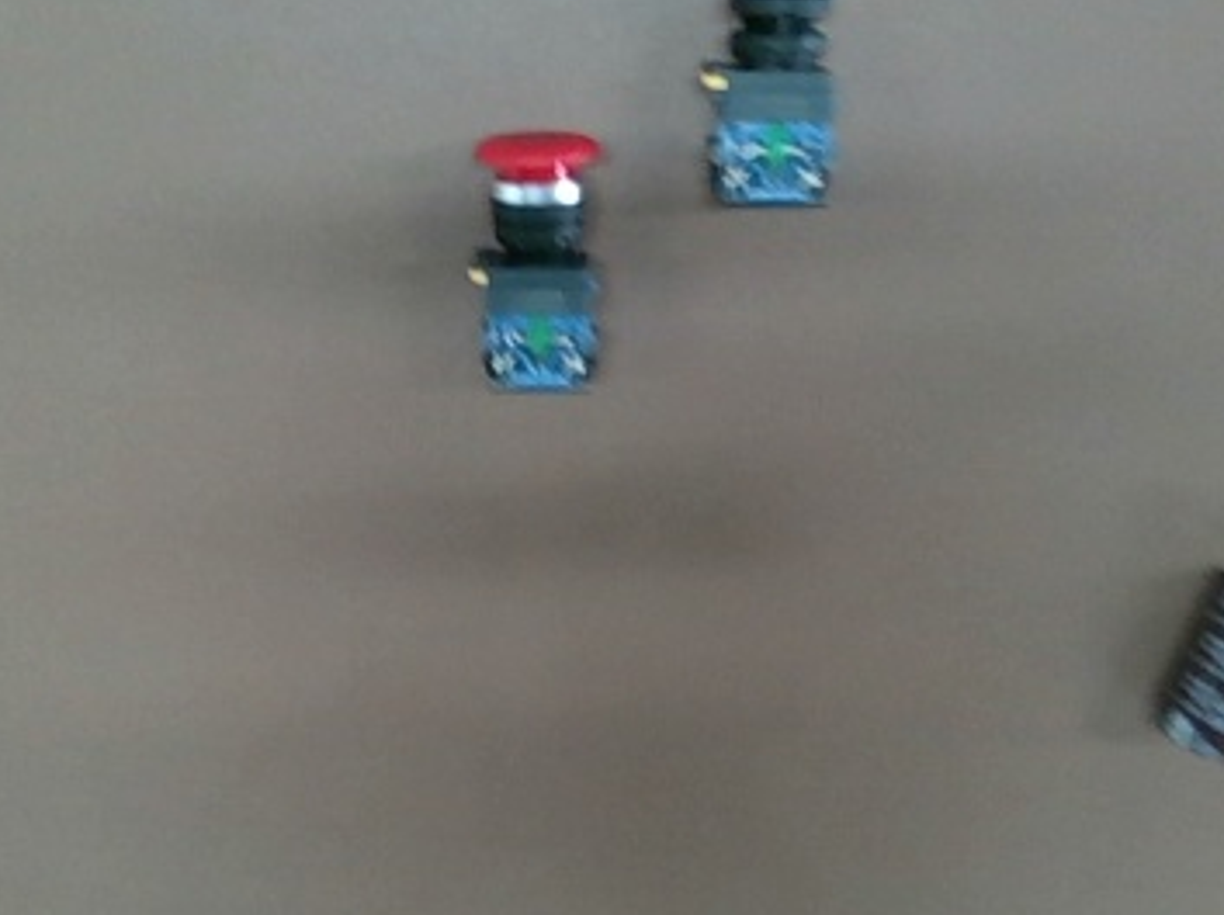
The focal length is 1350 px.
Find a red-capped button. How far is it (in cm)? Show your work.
Pixel: (521, 157)
Edge pixels: (476, 157), (601, 157)
Size in pixels = 601 - 476 = 125 px
Physical size ≈ 3.8 cm
Distance from the camera = focal length · physical size / size in pixels = 1350 · 3.8 / 125 = 41.0 cm
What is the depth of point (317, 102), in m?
0.429
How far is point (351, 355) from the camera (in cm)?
45.6
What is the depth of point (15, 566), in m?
0.488
